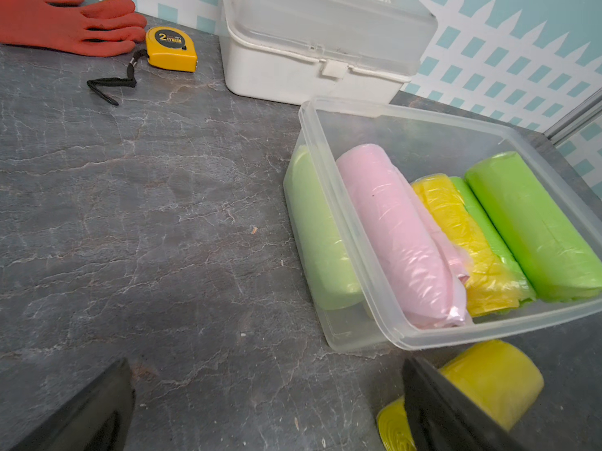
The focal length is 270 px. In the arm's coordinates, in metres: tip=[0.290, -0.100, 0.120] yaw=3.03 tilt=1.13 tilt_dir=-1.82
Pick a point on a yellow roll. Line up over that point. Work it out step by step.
Yellow roll: pixel (484, 388)
Spot straight below the gripper: (217, 406)
Error right in the image ≈ 0.184 m
Error up in the image ≈ 0.011 m
Image right, in the arm's axes = (cos(yaw), sin(yaw)) = (cos(3.03), sin(3.03)) = (-0.994, 0.111)
Image up, in the arm's axes = (-sin(yaw), cos(yaw)) = (-0.111, -0.994)
Move = error right × image right + error up × image up = 0.184 × (-0.994, 0.111) + 0.011 × (-0.111, -0.994) = (-0.184, 0.009) m
New position = tip + move = (0.290, -0.100) + (-0.184, 0.009) = (0.106, -0.091) m
Length of the move = √((-0.184)² + 0.009²) = 0.184 m
Lined up before moving (within 0.02 m)? 0.184 ≥ 0.02, so no
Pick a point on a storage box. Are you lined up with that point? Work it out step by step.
Storage box: pixel (421, 120)
Spot straight below the gripper: (217, 406)
Error right in the image ≈ 0.179 m
Error up in the image ≈ 0.237 m
Image right, in the arm's axes = (cos(yaw), sin(yaw)) = (cos(3.03), sin(3.03)) = (-0.994, 0.111)
Image up, in the arm's axes = (-sin(yaw), cos(yaw)) = (-0.111, -0.994)
Move = error right × image right + error up × image up = 0.179 × (-0.994, 0.111) + 0.237 × (-0.111, -0.994) = (-0.204, -0.216) m
New position = tip + move = (0.290, -0.100) + (-0.204, -0.216) = (0.086, -0.316) m
Length of the move = √((-0.204)² + (-0.216)²) = 0.297 m
Lined up (within 0.02 m)? 0.297 ≥ 0.02, so no
